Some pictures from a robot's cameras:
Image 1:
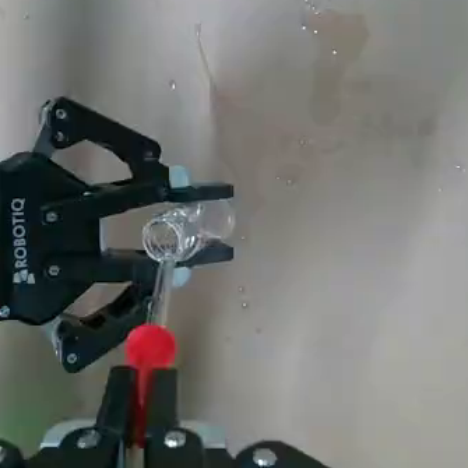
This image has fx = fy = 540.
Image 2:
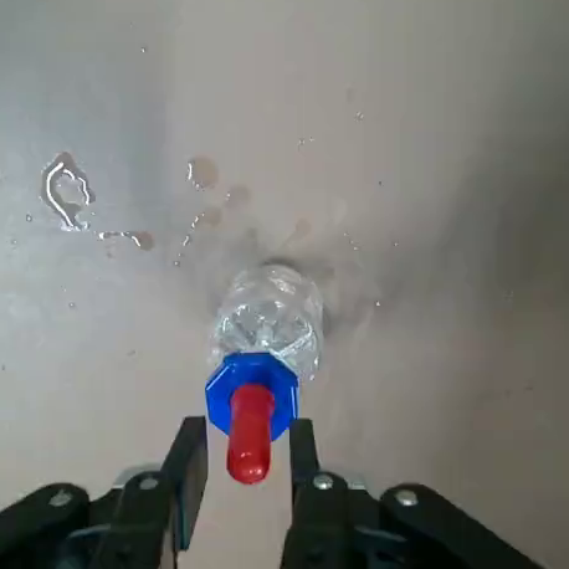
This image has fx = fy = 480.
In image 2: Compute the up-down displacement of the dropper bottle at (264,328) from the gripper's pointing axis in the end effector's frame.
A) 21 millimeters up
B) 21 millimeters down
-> A
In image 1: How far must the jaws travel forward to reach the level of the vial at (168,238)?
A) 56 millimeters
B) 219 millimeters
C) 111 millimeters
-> C
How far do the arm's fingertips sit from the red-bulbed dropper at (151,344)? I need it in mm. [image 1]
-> 17 millimeters
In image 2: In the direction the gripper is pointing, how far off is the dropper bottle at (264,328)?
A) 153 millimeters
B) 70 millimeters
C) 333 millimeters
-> B
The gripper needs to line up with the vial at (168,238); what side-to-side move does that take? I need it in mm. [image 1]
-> 4 millimeters to the right
